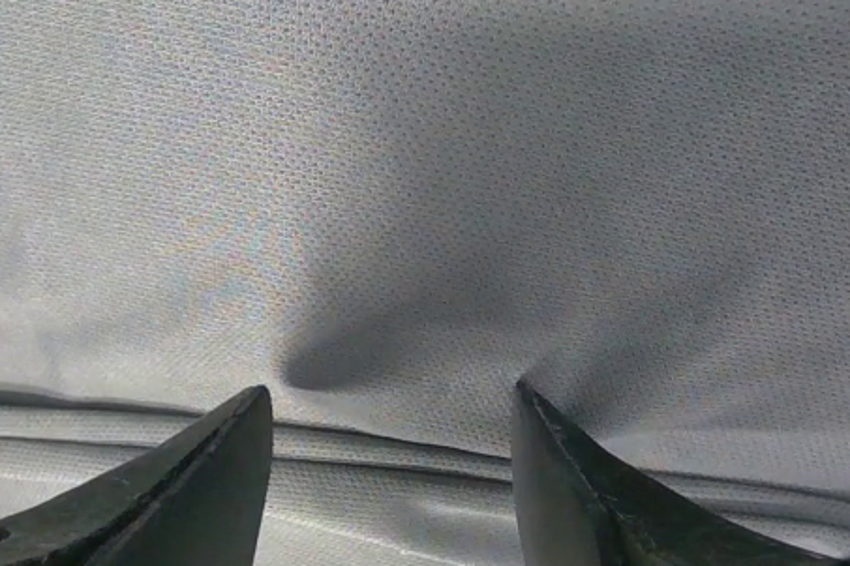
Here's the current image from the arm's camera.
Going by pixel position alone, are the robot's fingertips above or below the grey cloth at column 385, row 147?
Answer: The robot's fingertips appear below the grey cloth at column 385, row 147 in the picture.
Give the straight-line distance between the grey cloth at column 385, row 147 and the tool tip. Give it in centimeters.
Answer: 5.6 cm in a straight line.
